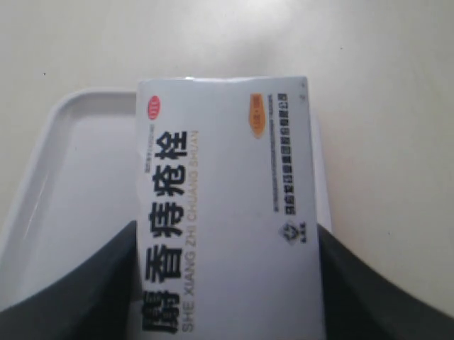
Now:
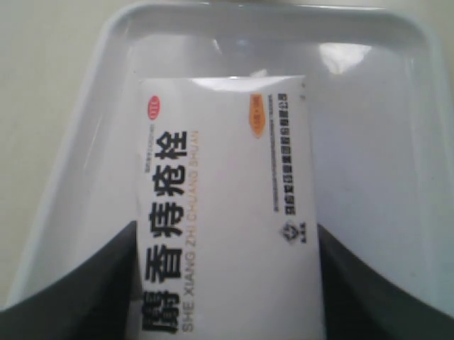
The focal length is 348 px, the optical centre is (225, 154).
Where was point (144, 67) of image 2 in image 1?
[83, 143]
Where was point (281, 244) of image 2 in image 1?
moved
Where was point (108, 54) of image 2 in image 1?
[52, 134]
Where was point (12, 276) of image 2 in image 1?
out of view
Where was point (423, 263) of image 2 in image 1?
hidden
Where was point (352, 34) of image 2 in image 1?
hidden
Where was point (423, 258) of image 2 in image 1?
hidden
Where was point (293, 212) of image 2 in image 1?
moved
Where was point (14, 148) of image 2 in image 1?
out of view
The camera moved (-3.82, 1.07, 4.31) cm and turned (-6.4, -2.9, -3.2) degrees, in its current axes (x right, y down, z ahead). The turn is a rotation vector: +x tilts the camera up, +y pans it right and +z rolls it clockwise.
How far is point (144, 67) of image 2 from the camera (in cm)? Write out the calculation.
Match in image 1: (83, 143)
Lens distortion: small
Without the rotation = (83, 143) rotated by (6.4, 2.9, 3.2) degrees = (104, 97)
Parallax in x = 104 - 144 = -40 px
Pixels from centre = 104 - 225 = -121 px
Depth = (focal length · move right - pixels from centre · move ahead) / parallax = (348 · (-3.82) - (-121) · 4.31) / (-40) = (-1329.36 - (-521.51)) / (-40) = -807.85 / (-40) = 20.2 cm
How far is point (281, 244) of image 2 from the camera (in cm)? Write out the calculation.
Match in image 1: it moved, so can't triangulate
Depth ≈ 9.0 cm
